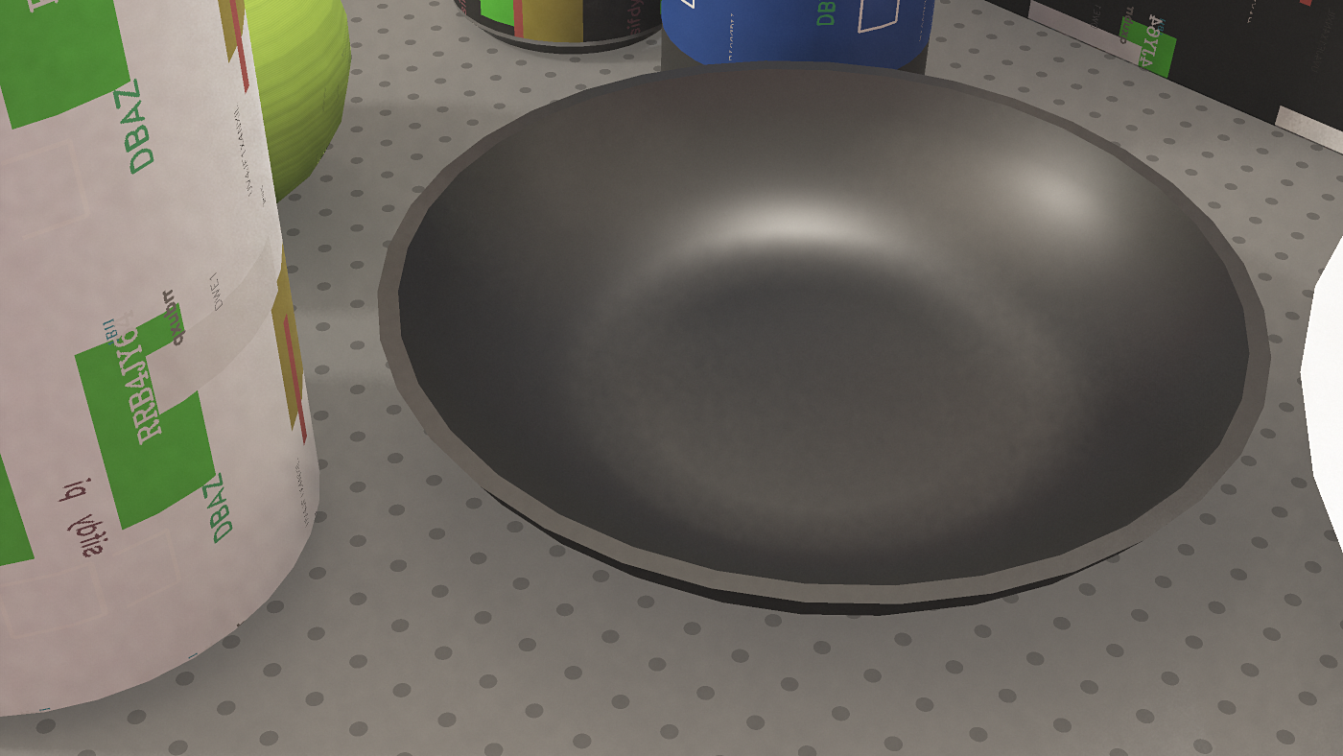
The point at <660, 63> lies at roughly 35 cm from the camera.
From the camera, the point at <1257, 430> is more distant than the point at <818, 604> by 6 cm.
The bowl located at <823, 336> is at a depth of 27 cm.
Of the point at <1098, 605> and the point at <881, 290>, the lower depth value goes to the point at <1098, 605>.
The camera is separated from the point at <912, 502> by 24 cm.
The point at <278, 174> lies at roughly 28 cm from the camera.
